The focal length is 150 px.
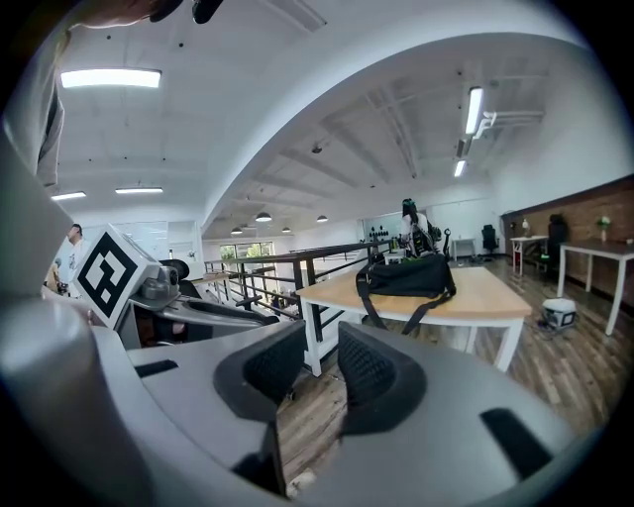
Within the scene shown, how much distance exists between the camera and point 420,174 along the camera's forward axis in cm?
498.8

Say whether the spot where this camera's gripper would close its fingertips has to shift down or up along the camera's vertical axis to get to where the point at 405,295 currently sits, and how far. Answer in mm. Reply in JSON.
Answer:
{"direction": "down", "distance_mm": 168}

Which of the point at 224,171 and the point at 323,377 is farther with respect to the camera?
the point at 224,171

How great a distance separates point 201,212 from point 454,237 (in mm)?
8865

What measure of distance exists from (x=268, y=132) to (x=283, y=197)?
526.9cm

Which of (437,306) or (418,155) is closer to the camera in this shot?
(437,306)

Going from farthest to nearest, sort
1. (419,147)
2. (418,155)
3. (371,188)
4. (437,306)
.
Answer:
(371,188) → (418,155) → (419,147) → (437,306)

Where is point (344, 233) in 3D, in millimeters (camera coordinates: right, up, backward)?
(1248, 802, -7279)

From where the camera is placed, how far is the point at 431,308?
0.468 meters

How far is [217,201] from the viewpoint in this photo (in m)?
2.562

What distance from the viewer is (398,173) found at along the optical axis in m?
5.241

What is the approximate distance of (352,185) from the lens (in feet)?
20.415

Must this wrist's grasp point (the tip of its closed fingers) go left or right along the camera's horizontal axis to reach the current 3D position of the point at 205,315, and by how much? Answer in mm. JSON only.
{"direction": "left", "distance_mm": 100}

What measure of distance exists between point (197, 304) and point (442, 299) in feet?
2.478

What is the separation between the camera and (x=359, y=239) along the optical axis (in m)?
7.127

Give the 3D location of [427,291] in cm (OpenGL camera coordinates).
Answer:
(49.2, -19.2, -57.8)

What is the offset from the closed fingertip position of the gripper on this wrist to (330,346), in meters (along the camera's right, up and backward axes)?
(0.117, -0.881, -1.185)

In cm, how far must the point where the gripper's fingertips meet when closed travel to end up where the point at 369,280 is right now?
76.5

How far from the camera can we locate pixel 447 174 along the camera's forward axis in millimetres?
4334

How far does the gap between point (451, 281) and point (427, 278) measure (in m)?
0.114

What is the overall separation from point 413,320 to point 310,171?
544.4 cm

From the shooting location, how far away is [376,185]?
637.5 cm

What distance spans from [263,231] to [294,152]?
14.393 ft

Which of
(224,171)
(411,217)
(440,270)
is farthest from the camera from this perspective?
(224,171)

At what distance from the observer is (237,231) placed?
6428 mm

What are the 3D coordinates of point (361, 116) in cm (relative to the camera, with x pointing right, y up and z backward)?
(88.2, 279.1, -245.3)

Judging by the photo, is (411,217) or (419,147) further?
(419,147)
